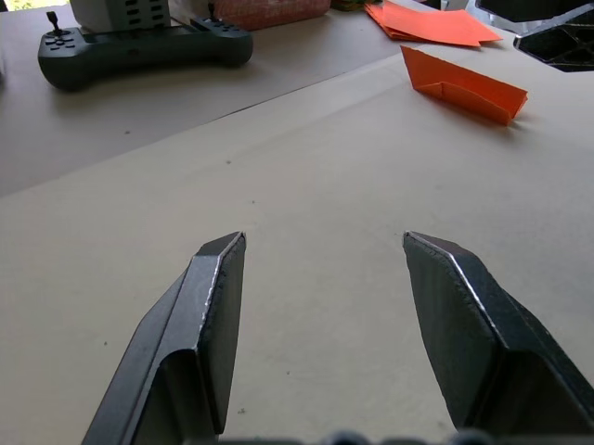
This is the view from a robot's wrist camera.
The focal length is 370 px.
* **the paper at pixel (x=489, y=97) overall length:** 5.0 inches
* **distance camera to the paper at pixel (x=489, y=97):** 14.5 inches
